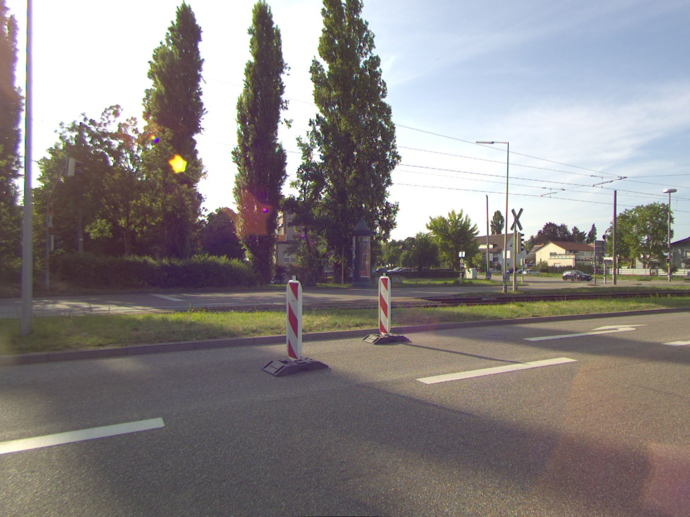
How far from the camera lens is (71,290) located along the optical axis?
22244mm

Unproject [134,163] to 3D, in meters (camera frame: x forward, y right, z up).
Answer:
(23.84, -11.80, 5.12)

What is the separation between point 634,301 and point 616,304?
148 centimetres

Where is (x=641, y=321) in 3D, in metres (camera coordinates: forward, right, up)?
(10.62, 7.42, -1.52)

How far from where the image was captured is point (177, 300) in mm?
17231

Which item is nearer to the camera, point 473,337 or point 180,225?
point 473,337

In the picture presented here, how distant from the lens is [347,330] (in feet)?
27.7

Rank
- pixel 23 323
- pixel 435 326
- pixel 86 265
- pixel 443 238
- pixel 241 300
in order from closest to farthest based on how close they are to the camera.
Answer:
pixel 23 323 → pixel 435 326 → pixel 241 300 → pixel 86 265 → pixel 443 238

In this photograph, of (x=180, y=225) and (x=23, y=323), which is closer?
(x=23, y=323)

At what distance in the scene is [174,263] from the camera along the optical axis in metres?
26.9

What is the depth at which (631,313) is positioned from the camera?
1253 cm

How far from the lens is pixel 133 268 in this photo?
25.6 m

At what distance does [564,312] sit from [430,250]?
163ft

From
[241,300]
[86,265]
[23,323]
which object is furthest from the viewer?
[86,265]

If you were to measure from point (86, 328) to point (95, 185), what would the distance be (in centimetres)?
1784

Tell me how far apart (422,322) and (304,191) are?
37.5m

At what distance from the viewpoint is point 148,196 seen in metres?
25.4

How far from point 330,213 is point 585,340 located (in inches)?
1308

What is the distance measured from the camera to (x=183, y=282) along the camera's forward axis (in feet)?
90.2

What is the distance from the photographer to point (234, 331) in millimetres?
7592

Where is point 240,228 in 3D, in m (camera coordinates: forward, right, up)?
(42.73, -10.49, 2.85)

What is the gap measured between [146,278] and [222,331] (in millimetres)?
21285

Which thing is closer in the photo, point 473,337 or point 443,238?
point 473,337
